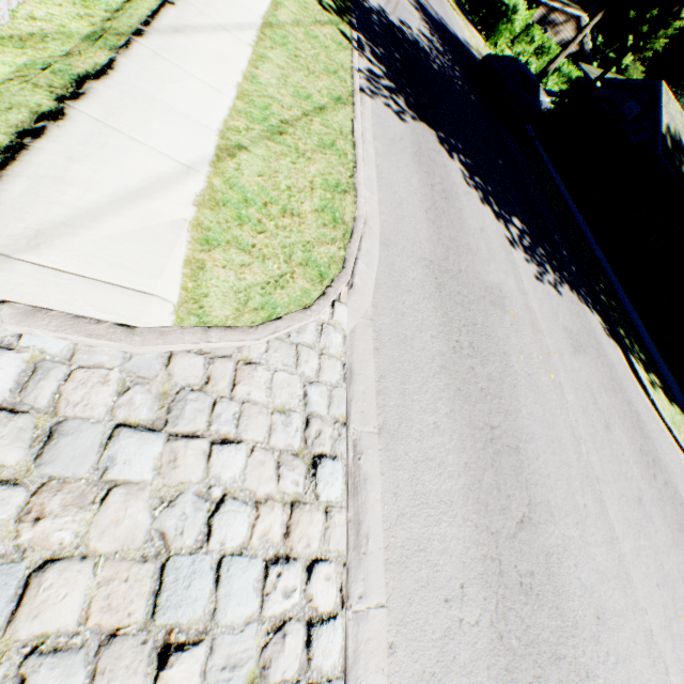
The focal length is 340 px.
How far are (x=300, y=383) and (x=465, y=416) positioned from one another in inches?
90.4

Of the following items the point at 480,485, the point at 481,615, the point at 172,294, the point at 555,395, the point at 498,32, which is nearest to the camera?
the point at 172,294

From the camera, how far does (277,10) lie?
21.8 ft

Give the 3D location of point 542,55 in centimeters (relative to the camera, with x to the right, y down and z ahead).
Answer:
(2292, -3283, 3912)

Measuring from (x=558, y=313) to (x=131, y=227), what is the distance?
8430 millimetres

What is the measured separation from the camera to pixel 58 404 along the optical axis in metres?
2.08

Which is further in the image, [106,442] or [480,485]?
[480,485]

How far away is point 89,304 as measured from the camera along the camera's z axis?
2.39 metres

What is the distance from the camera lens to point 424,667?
2584 millimetres

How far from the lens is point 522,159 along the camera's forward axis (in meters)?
14.0

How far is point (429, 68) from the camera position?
39.6 ft

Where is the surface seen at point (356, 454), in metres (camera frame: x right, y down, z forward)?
(0.13, 1.03, 3.11)

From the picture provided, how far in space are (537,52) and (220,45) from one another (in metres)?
51.2

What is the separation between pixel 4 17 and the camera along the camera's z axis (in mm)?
3152

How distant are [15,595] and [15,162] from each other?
2849 mm

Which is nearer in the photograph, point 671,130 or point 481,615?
point 481,615

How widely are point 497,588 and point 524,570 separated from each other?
0.52 meters

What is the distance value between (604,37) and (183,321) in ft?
278

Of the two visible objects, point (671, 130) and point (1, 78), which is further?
point (671, 130)

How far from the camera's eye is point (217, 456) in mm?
2438

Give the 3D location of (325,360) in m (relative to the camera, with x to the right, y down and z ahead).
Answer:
(-0.17, 0.19, 3.41)

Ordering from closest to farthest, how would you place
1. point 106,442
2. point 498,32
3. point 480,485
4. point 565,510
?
1. point 106,442
2. point 480,485
3. point 565,510
4. point 498,32

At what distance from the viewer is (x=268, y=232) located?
12.1 ft
